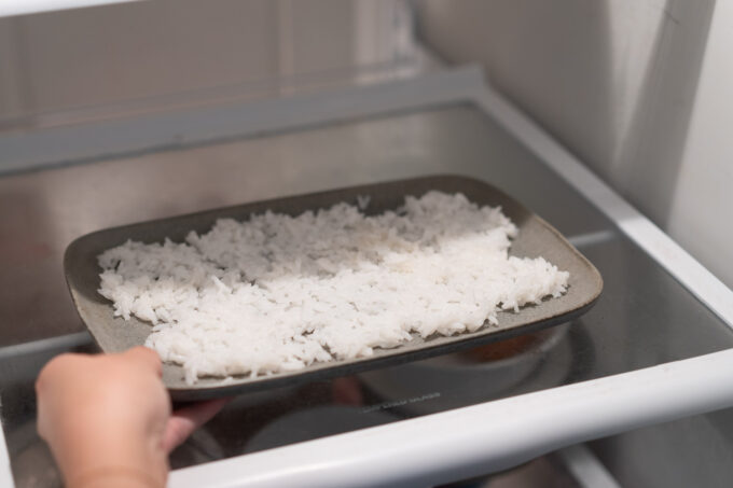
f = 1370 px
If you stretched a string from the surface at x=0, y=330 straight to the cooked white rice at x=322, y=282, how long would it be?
Roughly 7.3in in a straight line.
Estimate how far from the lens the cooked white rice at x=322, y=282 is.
Roughly 30.4in from the viewpoint.
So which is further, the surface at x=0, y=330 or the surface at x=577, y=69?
That would be the surface at x=577, y=69.
